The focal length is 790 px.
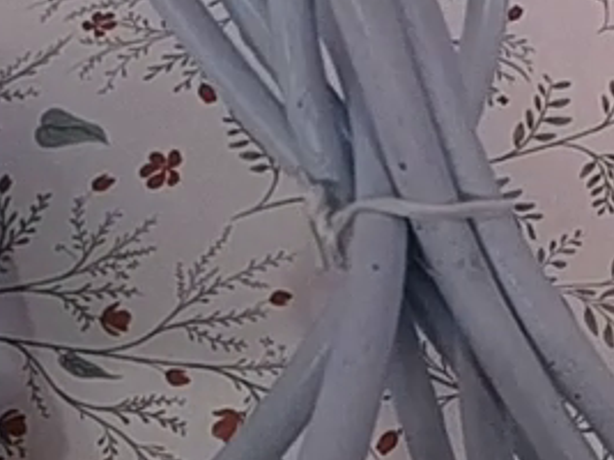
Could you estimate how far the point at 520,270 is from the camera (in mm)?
86

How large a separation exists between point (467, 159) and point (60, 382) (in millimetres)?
213

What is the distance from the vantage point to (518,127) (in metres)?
0.291

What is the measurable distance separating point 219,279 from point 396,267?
193 millimetres

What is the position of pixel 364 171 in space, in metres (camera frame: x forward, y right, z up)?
(0.089, 0.007, 0.007)

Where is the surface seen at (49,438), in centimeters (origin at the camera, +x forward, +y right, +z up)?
(25.3, -8.8, -7.1)

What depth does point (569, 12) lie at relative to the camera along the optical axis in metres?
0.312

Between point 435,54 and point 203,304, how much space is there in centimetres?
19.6

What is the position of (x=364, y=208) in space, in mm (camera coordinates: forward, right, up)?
(88, 6, 2)

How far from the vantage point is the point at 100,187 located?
291mm

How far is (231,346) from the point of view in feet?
0.862

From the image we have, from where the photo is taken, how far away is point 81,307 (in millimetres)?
272

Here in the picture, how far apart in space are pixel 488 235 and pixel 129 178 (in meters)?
0.225

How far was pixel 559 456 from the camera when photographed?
0.089 metres

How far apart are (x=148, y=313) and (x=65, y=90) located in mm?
106

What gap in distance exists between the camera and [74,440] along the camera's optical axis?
252mm

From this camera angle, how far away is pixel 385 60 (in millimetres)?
83

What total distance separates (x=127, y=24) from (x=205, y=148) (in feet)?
0.243
